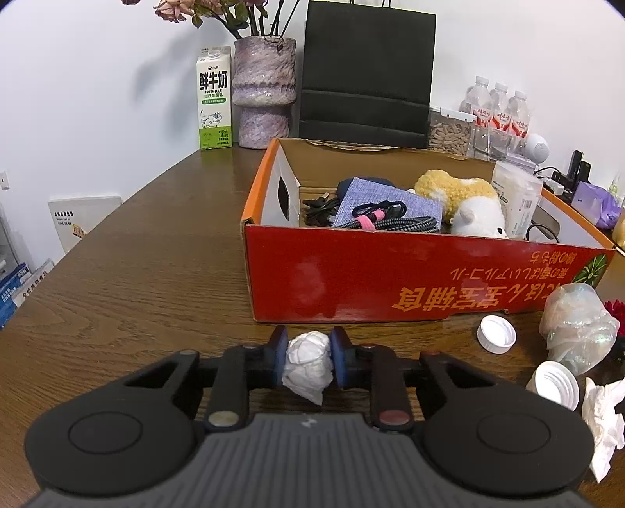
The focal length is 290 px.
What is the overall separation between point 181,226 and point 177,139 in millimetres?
527

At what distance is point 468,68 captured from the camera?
1.696 feet

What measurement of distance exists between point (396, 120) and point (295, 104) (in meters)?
0.224

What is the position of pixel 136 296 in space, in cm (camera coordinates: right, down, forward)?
(-13.9, 2.8, 20.3)

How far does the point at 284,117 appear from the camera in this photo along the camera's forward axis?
22.03 inches

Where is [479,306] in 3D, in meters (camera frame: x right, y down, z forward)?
(0.123, 0.033, 0.185)

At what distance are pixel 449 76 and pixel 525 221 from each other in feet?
1.600

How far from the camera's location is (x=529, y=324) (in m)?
0.187

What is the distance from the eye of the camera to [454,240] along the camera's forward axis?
0.146 meters

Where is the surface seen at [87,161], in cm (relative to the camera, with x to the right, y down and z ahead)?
(-73.5, -33.0, 71.1)

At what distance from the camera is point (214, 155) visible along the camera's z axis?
0.539m

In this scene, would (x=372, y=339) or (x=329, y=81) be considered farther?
(x=329, y=81)

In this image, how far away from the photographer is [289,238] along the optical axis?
0.475ft

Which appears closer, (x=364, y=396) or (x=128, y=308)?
(x=364, y=396)

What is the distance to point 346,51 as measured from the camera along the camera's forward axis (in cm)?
45.6

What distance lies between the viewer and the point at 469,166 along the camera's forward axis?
346mm

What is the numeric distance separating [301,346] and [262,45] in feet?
1.835

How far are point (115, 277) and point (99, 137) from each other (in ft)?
2.517

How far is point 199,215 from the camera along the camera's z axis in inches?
12.54

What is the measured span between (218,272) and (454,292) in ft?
0.592

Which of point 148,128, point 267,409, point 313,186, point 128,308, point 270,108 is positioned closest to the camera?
point 267,409

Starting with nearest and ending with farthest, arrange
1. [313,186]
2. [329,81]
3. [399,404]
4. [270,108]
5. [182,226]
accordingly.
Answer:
[399,404] < [182,226] < [313,186] < [329,81] < [270,108]

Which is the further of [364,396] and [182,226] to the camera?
[182,226]
